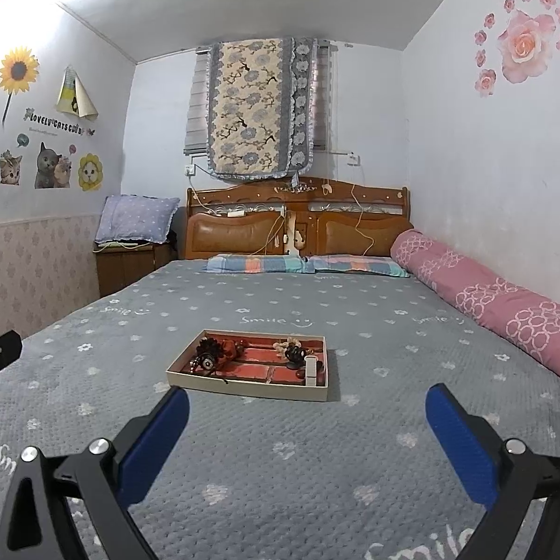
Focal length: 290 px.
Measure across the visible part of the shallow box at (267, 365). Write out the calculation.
True size ≈ 35.5 cm
Edge pixels: (174, 359), (328, 369)
Apparent size = √((328 − 174)² + (369 − 359)²) = 154 px
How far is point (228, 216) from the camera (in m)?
2.13
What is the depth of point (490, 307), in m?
0.91
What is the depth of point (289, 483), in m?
0.34
